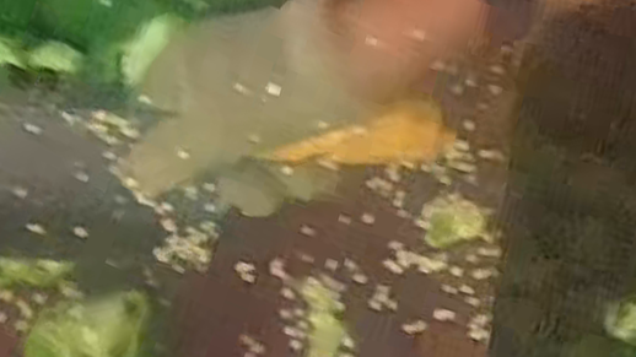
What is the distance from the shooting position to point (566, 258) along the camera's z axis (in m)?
0.63

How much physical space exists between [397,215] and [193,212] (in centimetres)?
9.8

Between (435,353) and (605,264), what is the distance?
0.23 m

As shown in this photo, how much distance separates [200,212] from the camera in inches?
17.18

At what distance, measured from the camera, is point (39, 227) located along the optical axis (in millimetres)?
436

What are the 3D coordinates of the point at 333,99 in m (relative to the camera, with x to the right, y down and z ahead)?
(0.007, -0.031, 0.376)

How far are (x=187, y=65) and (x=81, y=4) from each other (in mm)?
102

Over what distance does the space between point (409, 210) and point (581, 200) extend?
0.21m

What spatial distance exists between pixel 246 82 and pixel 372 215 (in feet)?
0.38

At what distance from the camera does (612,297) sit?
24.18 inches

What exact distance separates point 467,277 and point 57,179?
19.3 cm

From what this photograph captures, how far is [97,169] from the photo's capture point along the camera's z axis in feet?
1.38

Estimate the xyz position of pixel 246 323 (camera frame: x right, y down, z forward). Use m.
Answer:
(-0.033, 0.068, 0.447)

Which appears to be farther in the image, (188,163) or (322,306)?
(322,306)

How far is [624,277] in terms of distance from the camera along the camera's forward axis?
2.005 feet

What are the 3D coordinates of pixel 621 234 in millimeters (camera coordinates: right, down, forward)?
(203, 38, 611)

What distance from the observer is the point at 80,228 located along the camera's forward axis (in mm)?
438

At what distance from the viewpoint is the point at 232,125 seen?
14.92 inches

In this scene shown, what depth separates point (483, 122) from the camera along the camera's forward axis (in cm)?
46.7
